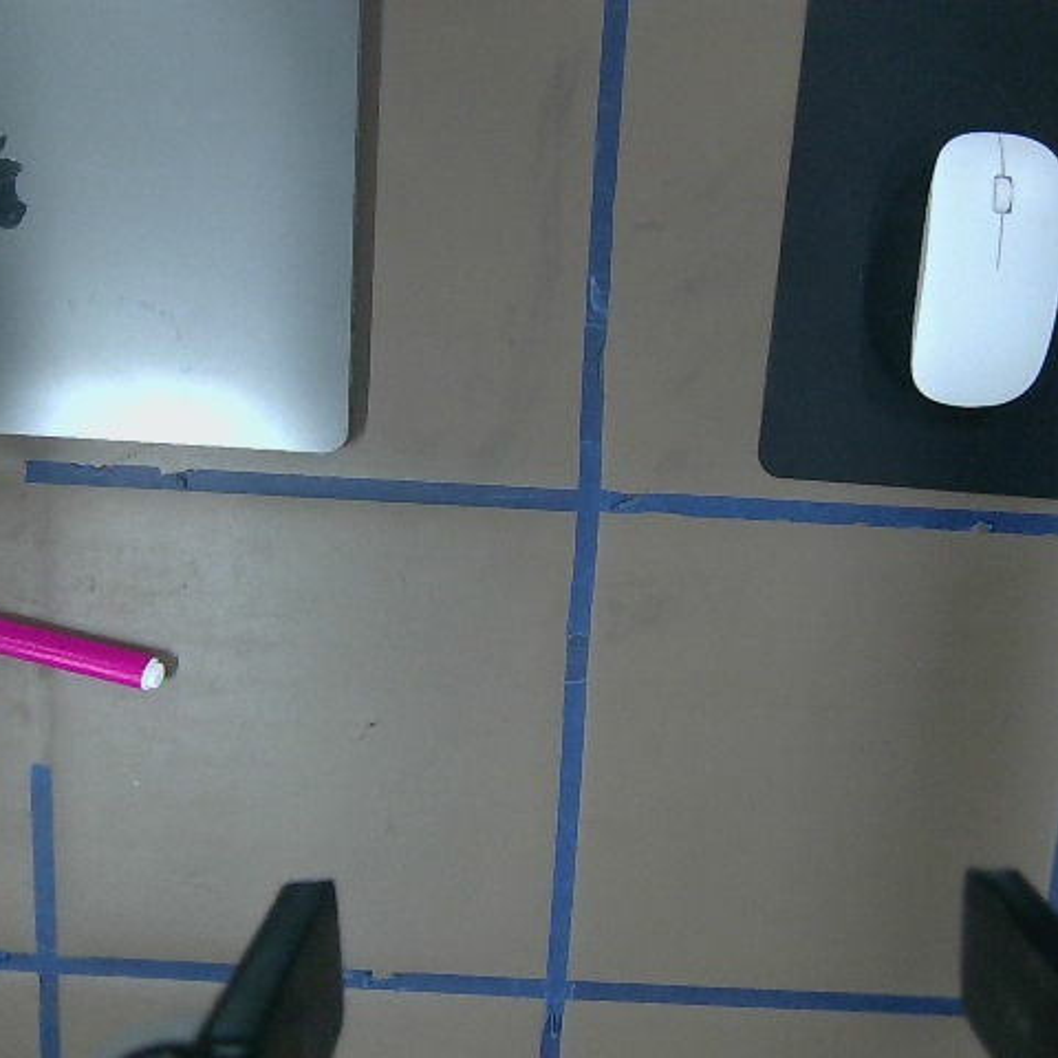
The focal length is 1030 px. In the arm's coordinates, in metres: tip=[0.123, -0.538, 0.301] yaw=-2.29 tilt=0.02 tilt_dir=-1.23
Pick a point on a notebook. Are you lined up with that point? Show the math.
Notebook: at (100, 221)
Going straight down, the gripper lands at: (592, 590)
Offset right in the image: about -0.204 m
Offset up in the image: about 0.165 m
Image right, in the arm's axes = (cos(yaw), sin(yaw)) = (cos(-2.29), sin(-2.29)) = (-0.659, -0.752)
Image up, in the arm's axes = (-sin(yaw), cos(yaw)) = (0.752, -0.659)
Move = offset right * image right + offset up * image up = -0.204 * (-0.659, -0.752) + 0.165 * (0.752, -0.659) = (0.259, 0.045) m
Target = tip + move = (0.123, -0.538) + (0.259, 0.045) = (0.382, -0.493) m
Distance to move = sqrt(0.259^2 + 0.045^2) = 0.263 m
Lined up (within 0.02 m)? 0.263 >= 0.02, so no
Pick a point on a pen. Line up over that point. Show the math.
Pen: at (16, 638)
Going straight down, the gripper lands at: (592, 590)
Offset right in the image: about -0.258 m
Offset up in the image: about -0.013 m
Image right, in the arm's axes = (cos(yaw), sin(yaw)) = (cos(-2.29), sin(-2.29)) = (-0.659, -0.752)
Image up, in the arm's axes = (-sin(yaw), cos(yaw)) = (0.752, -0.659)
Move = offset right * image right + offset up * image up = -0.258 * (-0.659, -0.752) + (-0.013) * (0.752, -0.659) = (0.160, 0.203) m
Target = tip + move = (0.123, -0.538) + (0.160, 0.203) = (0.283, -0.335) m
Distance to move = sqrt(0.160^2 + 0.203^2) = 0.258 m
Lined up before moving (within 0.02 m)? 0.258 >= 0.02, so no
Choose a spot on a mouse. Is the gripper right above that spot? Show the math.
Mouse: at (990, 270)
Going straight down, the gripper lands at: (592, 590)
Offset right in the image: about 0.166 m
Offset up in the image: about 0.135 m
Image right, in the arm's axes = (cos(yaw), sin(yaw)) = (cos(-2.29), sin(-2.29)) = (-0.659, -0.752)
Image up, in the arm's axes = (-sin(yaw), cos(yaw)) = (0.752, -0.659)
Move = offset right * image right + offset up * image up = 0.166 * (-0.659, -0.752) + 0.135 * (0.752, -0.659) = (-0.008, -0.214) m
Target = tip + move = (0.123, -0.538) + (-0.008, -0.214) = (0.115, -0.752) m
Distance to move = sqrt((-0.008)^2 + (-0.214)^2) = 0.214 m
Lined up (within 0.02 m)? 0.214 >= 0.02, so no
